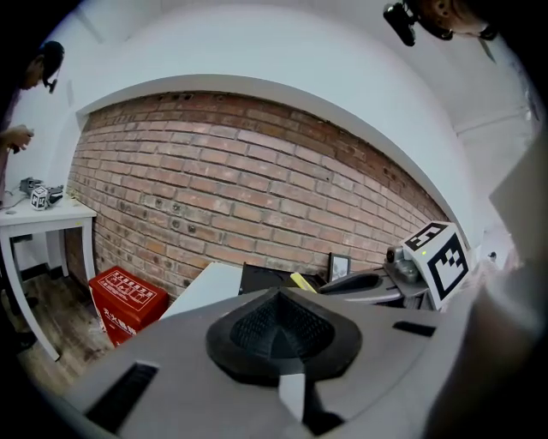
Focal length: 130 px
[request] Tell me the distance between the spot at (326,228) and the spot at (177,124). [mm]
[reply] Best guess: 793 mm.
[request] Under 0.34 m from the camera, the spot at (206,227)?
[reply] nope
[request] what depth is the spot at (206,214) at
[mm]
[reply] About 450 mm from the camera.
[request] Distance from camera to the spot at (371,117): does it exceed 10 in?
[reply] yep
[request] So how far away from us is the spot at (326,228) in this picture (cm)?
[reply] The spot at (326,228) sits about 51.4 cm away.
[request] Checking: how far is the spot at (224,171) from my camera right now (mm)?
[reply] Approximately 450 mm.
